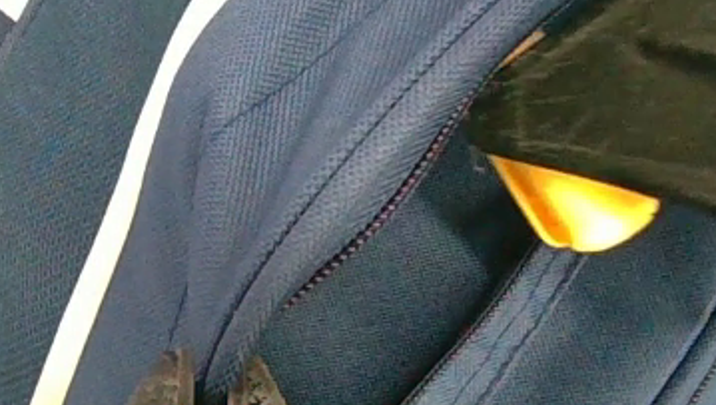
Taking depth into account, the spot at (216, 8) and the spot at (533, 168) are 66 mm apart.
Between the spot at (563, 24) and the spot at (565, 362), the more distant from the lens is the spot at (565, 362).
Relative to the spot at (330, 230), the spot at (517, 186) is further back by 42 mm.
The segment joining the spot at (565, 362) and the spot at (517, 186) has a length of 52 mm.
